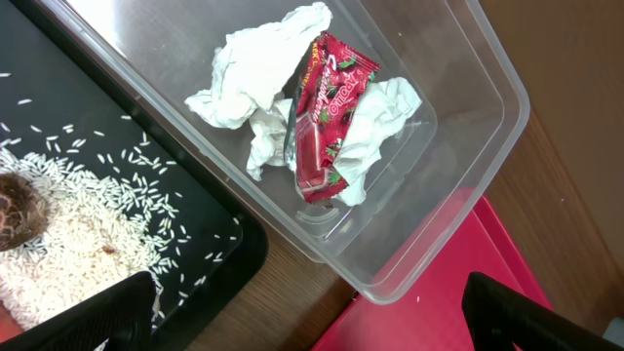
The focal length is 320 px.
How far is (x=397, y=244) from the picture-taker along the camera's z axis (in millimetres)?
226

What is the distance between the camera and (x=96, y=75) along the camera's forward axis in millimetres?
209

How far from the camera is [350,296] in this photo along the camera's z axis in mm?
306

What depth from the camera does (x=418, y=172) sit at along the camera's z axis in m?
0.301

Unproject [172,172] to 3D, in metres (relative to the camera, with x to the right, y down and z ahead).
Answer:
(-0.104, -0.003, 0.233)

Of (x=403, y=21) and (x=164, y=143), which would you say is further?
(x=403, y=21)

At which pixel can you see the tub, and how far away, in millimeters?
[487, 116], 250 millimeters

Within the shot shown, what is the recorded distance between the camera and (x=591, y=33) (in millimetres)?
424

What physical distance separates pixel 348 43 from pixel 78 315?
0.276 metres

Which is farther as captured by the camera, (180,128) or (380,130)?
(380,130)

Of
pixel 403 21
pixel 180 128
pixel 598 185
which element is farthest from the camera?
pixel 598 185

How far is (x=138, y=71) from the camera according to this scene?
0.732 ft

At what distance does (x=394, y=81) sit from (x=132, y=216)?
23.7 cm

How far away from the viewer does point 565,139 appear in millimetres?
421

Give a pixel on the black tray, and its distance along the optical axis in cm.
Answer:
(58,58), 20.2 cm

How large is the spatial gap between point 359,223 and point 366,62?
141 mm

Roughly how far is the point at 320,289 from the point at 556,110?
384mm

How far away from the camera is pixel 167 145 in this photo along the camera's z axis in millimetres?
229

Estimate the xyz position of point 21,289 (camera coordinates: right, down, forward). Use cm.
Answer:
(-18.7, 7.2, 20.1)
